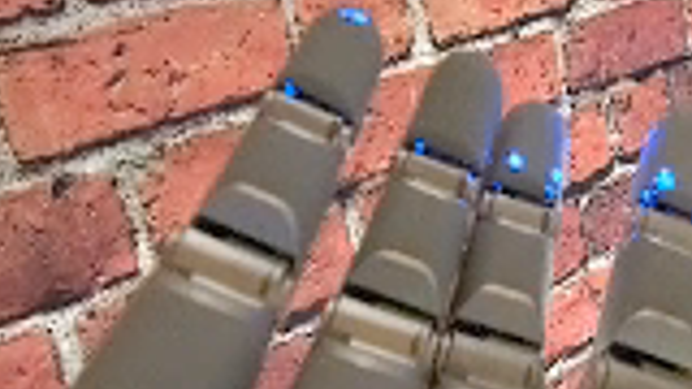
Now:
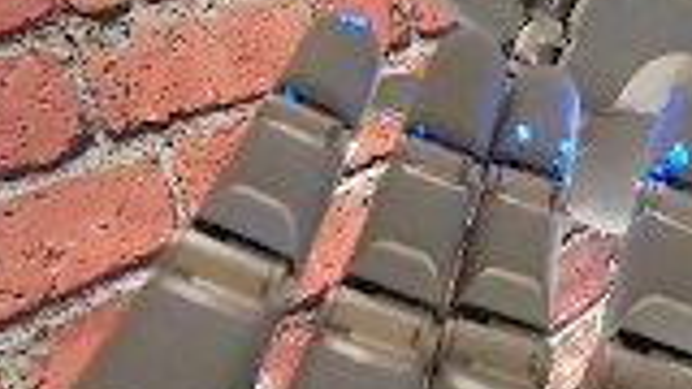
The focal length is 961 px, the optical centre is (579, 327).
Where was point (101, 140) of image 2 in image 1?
out of view
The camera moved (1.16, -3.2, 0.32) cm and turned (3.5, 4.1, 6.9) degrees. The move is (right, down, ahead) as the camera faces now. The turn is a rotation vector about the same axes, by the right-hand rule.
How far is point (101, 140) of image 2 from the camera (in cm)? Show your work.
In image 1: out of view, so can't triangulate
Depth by eye ≈ 57.9 cm
